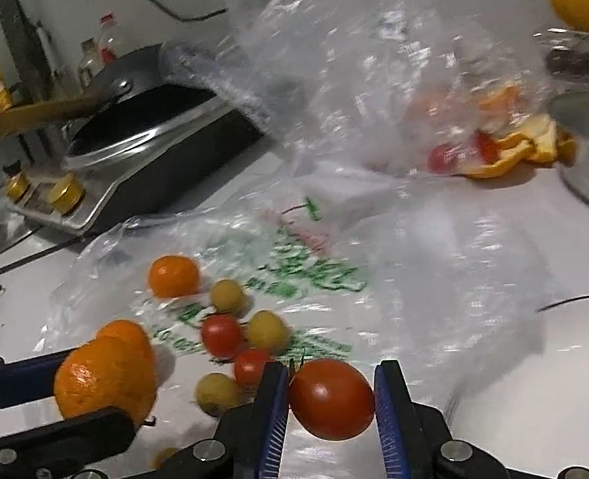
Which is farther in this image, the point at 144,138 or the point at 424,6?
the point at 144,138

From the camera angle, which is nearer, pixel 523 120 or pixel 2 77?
pixel 523 120

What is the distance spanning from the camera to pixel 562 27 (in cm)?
42.3

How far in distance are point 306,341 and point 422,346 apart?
0.079m

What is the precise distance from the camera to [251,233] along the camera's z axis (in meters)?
0.338

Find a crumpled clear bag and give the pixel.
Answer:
[337,48]

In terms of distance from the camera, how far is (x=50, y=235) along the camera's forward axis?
0.534m

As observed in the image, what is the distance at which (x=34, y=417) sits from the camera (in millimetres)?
245

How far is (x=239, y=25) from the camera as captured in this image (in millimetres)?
333

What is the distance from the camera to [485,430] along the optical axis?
15.5cm

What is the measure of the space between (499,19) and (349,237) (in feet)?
1.454

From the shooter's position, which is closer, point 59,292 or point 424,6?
point 59,292

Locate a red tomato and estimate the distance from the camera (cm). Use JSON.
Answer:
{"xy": [331, 399], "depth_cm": 10.9}

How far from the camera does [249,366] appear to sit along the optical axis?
0.217 m

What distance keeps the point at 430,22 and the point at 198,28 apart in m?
0.553

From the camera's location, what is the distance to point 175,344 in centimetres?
27.9

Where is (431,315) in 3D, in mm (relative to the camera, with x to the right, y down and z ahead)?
(71, 39, 204)

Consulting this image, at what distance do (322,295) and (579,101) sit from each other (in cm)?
29.3

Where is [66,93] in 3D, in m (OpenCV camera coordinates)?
(-0.665, -0.428, 1.010)
